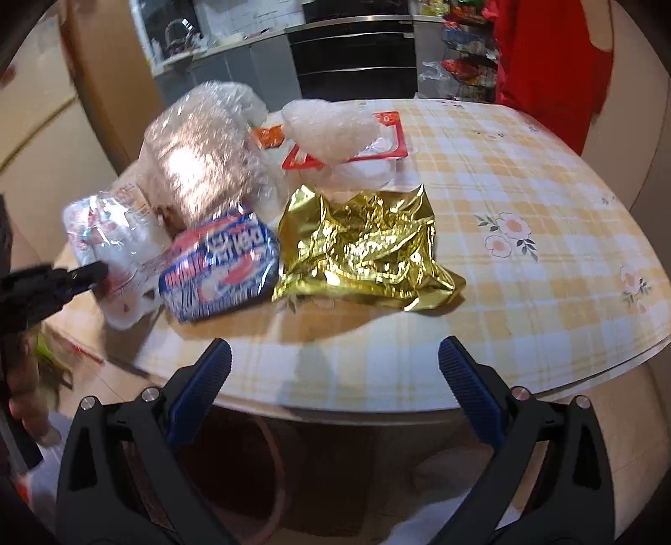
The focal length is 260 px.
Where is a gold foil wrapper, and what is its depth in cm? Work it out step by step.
Position in the image: (367, 248)
Edges: (278, 237), (432, 249)
Apparent size = √((432 − 278)² + (249 − 237)²) = 154 px
True size ≈ 11.8 cm
Depth = focal length × true size / apparent size = 260 × 11.8 / 154 = 19.9 cm
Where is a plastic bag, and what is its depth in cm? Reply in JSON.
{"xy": [331, 131], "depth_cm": 20.2}
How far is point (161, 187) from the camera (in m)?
0.21
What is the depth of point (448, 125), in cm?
36.0
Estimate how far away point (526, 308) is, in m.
0.16
